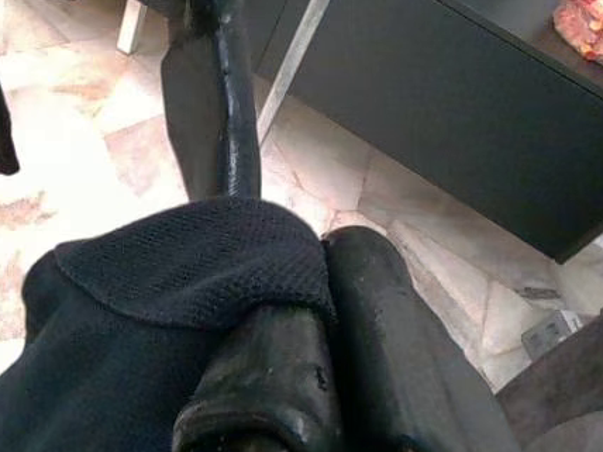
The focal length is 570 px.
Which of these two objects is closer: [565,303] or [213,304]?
[213,304]

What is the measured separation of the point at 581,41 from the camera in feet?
3.512

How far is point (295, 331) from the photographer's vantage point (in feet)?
0.212

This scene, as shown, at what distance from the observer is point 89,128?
119.1cm

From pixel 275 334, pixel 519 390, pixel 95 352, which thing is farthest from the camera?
pixel 519 390

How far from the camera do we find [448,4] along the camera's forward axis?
1002mm

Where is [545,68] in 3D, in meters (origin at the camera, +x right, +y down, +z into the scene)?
(0.416, -0.270, 1.007)

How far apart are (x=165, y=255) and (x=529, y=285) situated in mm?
1468

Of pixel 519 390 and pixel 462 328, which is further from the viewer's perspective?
pixel 462 328

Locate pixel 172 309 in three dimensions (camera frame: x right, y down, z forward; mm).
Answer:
(-18, 12, 78)

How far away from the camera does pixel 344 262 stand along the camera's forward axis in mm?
78

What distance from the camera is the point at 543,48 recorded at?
1.014 metres

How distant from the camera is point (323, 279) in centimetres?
7.3

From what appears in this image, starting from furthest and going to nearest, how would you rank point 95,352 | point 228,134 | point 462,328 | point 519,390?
point 462,328, point 519,390, point 228,134, point 95,352

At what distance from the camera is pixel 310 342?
6.4cm

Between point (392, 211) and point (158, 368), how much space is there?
4.516 feet

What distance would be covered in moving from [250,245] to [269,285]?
1.1 cm

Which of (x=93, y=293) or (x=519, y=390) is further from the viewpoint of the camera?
(x=519, y=390)

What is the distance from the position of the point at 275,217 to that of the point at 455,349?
0.107ft

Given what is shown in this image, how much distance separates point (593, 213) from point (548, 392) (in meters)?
0.393

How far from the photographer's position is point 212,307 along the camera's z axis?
2.86 inches

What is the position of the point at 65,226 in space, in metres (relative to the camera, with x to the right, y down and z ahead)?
(-0.434, 0.000, 1.006)

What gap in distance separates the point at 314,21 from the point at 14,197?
657 mm
